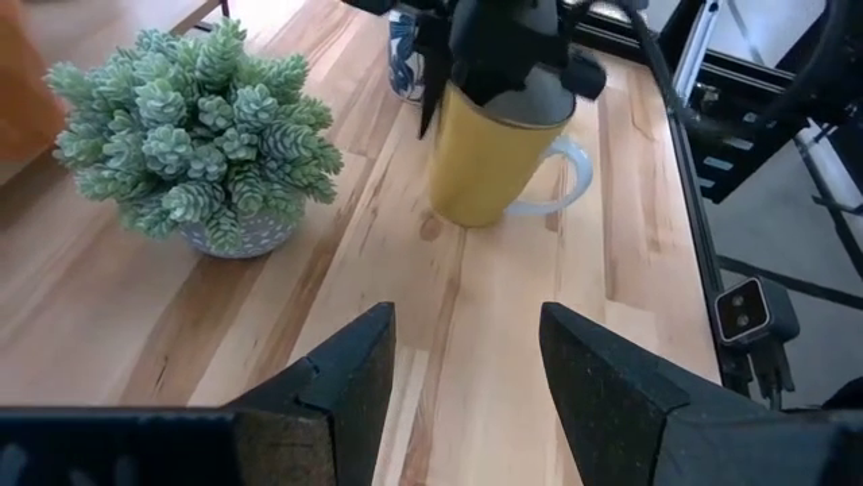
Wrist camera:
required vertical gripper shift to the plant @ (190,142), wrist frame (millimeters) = up by 31
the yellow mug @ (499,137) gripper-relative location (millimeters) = right by 32 / up by 25 / forward by 198
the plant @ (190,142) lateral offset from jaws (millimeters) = left by 129
